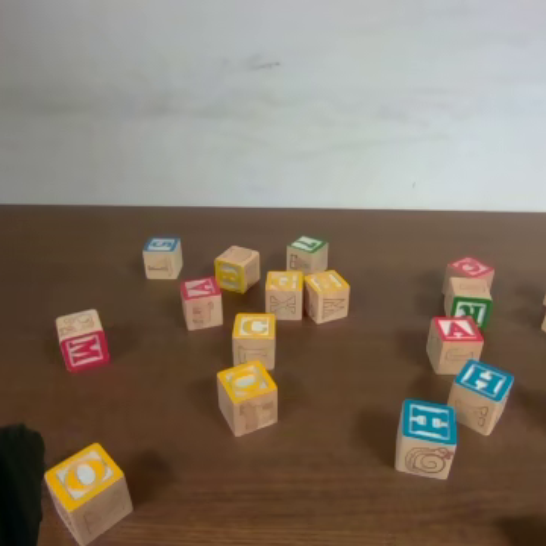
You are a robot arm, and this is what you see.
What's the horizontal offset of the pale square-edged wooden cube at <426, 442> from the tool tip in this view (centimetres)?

7.9 centimeters right

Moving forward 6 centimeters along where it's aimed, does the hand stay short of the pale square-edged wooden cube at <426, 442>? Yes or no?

Yes

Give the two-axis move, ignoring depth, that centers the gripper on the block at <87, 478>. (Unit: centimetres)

9.9 centimeters left / 13.0 centimeters down

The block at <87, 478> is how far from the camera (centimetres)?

24.8 centimeters

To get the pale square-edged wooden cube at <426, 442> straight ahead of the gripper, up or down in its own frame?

Down

